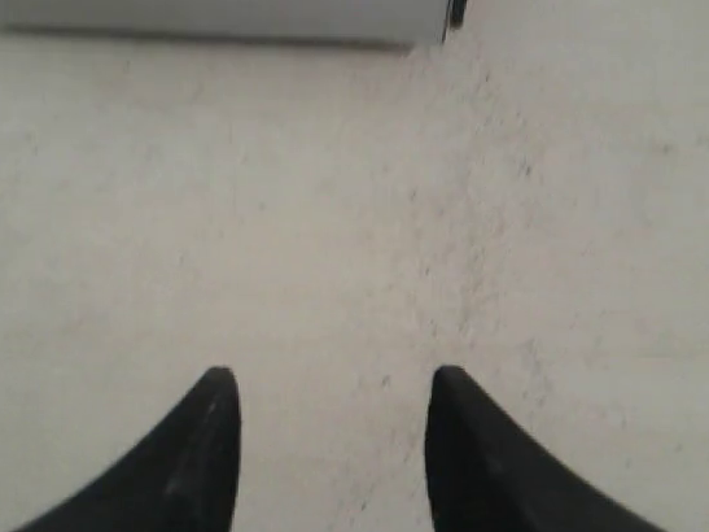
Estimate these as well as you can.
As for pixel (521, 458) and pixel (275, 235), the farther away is pixel (275, 235).
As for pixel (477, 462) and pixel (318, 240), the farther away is pixel (318, 240).
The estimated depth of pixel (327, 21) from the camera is 0.213 metres.
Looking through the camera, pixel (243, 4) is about 0.209 metres away.
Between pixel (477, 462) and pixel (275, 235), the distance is 0.131 metres.
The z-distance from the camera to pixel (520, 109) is 0.219 metres.
